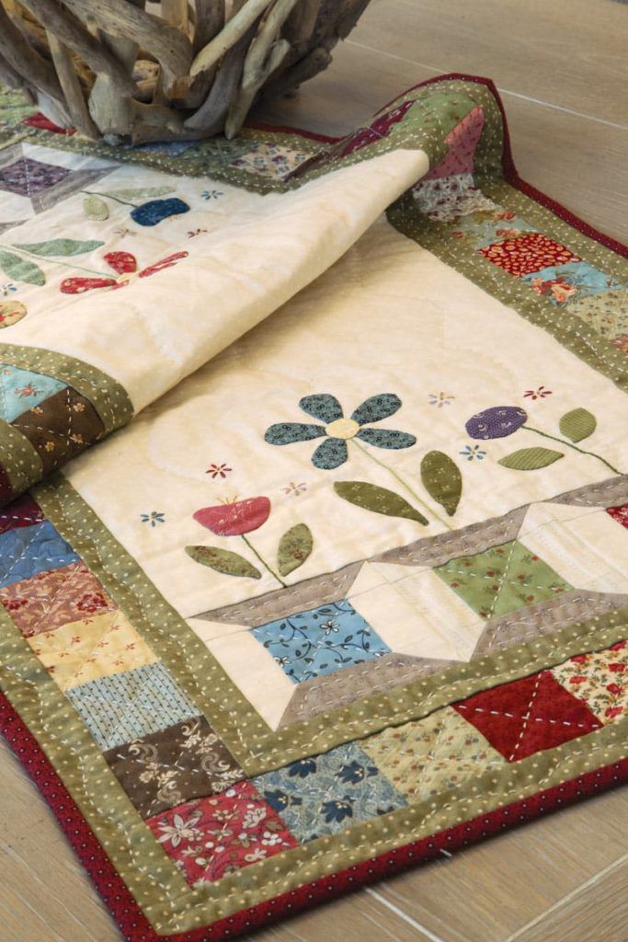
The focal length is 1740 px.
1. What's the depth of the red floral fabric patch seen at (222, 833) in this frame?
73 centimeters
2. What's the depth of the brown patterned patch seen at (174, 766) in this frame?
76 centimeters
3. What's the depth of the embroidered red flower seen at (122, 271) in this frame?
110 centimeters
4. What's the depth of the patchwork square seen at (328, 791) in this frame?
75 centimeters
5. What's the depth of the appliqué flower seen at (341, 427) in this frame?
95 centimeters
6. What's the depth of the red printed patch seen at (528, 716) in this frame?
78 centimeters
